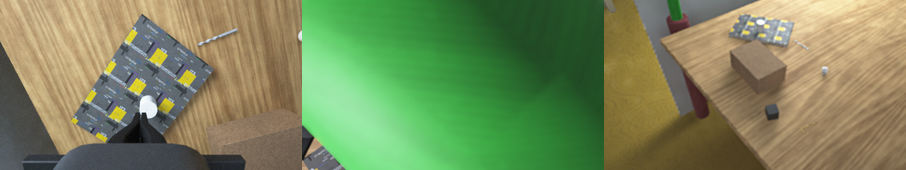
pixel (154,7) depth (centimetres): 29.8
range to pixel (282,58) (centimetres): 32.5
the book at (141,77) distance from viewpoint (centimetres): 30.9
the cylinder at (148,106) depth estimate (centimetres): 28.2
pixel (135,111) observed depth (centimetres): 32.3
